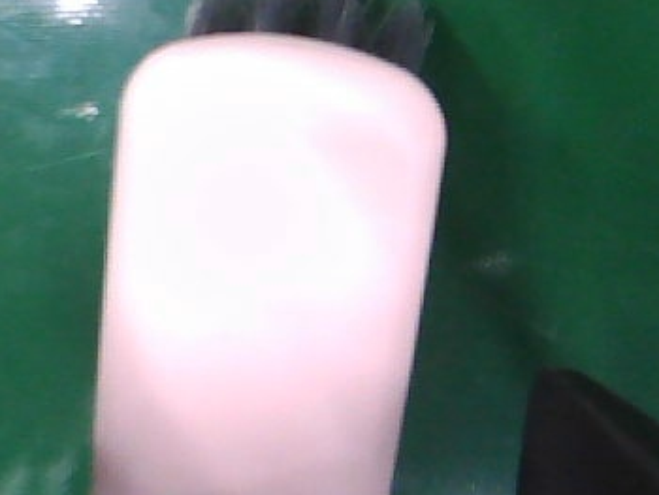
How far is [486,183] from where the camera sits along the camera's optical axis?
0.165 m

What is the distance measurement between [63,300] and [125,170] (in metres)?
0.071

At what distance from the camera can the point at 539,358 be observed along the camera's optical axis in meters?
0.176

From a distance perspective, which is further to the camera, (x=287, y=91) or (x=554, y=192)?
(x=554, y=192)

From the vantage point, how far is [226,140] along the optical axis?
0.346ft

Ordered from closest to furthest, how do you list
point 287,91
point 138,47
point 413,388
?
1. point 287,91
2. point 138,47
3. point 413,388

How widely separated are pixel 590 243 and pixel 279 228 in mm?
79

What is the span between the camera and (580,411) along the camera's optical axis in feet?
0.356

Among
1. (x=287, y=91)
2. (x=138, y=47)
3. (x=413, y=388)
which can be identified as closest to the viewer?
(x=287, y=91)

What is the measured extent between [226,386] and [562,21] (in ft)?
0.282

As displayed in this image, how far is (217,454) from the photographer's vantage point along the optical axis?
115 millimetres

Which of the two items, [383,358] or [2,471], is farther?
[2,471]

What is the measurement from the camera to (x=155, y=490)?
11.8cm

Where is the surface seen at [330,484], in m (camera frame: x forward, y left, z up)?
(0.117, 0.000, -0.029)

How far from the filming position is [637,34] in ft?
0.517

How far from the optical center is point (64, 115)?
0.160 meters

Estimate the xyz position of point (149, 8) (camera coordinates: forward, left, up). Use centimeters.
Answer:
(15.4, 3.0, 4.0)

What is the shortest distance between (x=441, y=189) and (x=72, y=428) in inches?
3.36

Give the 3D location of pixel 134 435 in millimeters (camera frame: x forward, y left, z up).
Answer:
(116, 24, -24)

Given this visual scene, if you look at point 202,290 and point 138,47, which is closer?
point 202,290

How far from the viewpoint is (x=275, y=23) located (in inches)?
5.93

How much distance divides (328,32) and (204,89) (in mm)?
53

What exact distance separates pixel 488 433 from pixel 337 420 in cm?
7.3
